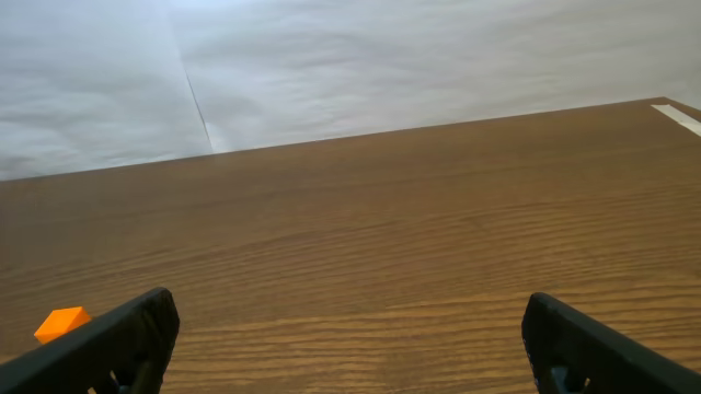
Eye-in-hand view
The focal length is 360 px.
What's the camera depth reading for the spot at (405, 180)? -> The spot at (405, 180) sits about 48.8 centimetres away.
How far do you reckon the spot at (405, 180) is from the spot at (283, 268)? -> My estimate is 21.2 centimetres.
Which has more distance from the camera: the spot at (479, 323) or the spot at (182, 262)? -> The spot at (182, 262) is more distant.
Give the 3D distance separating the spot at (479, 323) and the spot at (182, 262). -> I get 31.1 centimetres.
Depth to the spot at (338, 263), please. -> The spot at (338, 263) sits about 36.5 centimetres away.
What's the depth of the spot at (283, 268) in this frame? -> I'd estimate 36.8 centimetres.
